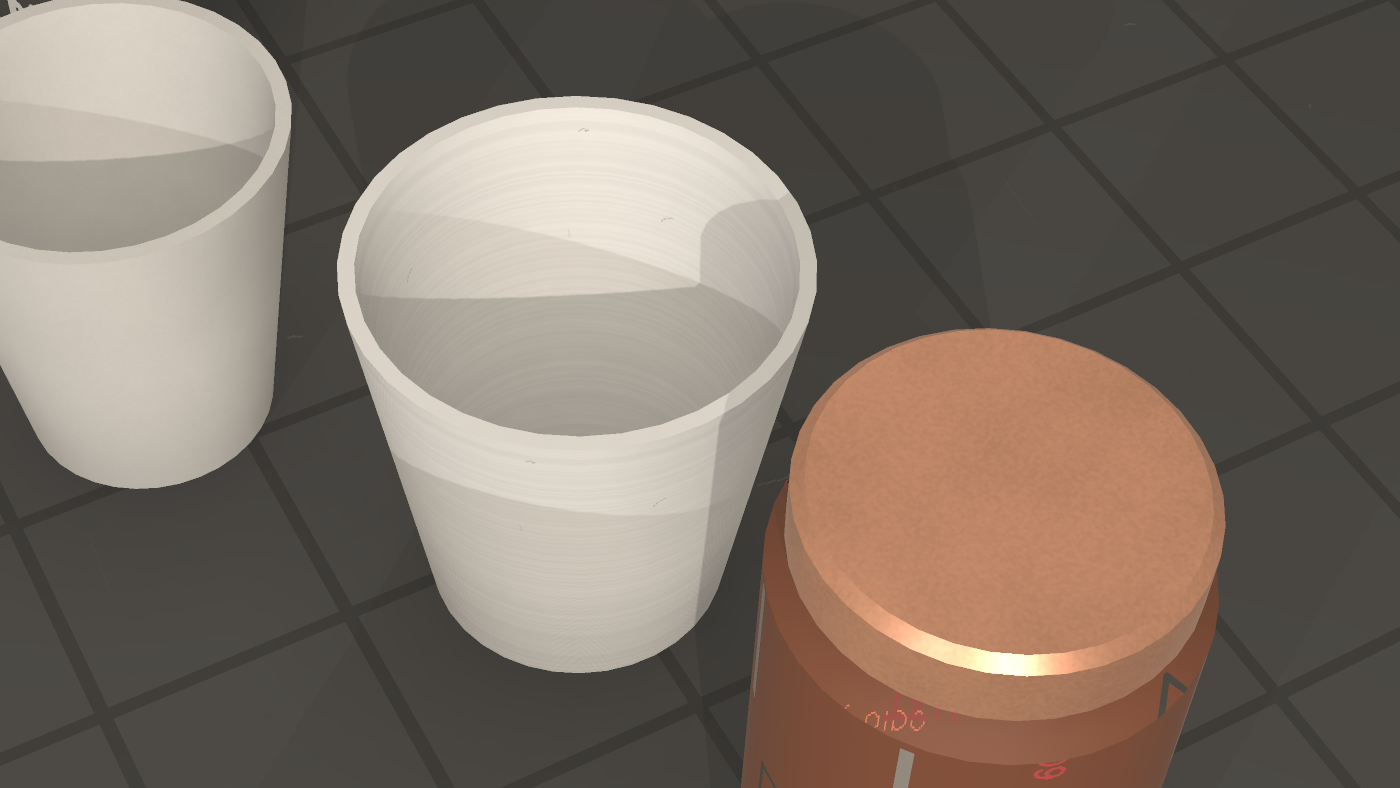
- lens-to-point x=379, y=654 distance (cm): 48.8
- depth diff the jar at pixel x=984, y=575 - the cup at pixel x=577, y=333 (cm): -16.4
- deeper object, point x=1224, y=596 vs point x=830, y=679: point x=1224, y=596
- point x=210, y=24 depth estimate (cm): 48.4
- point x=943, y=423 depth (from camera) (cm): 35.4
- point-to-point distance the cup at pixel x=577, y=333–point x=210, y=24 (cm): 9.3
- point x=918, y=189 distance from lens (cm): 57.4
